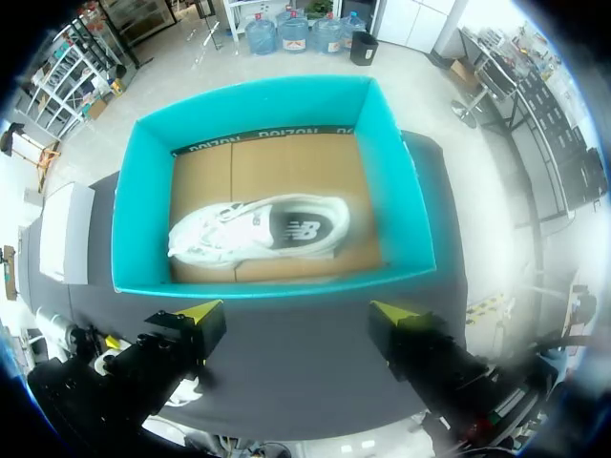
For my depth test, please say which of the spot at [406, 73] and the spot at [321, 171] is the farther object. the spot at [406, 73]
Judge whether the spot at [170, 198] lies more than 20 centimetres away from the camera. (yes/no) yes
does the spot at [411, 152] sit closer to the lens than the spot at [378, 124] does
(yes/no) no
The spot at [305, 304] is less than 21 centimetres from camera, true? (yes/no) no
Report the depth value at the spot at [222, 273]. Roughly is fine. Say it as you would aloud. thirty-three centimetres
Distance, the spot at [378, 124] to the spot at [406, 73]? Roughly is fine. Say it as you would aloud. two hundred one centimetres
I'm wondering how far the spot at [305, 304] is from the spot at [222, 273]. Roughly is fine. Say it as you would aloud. fifteen centimetres
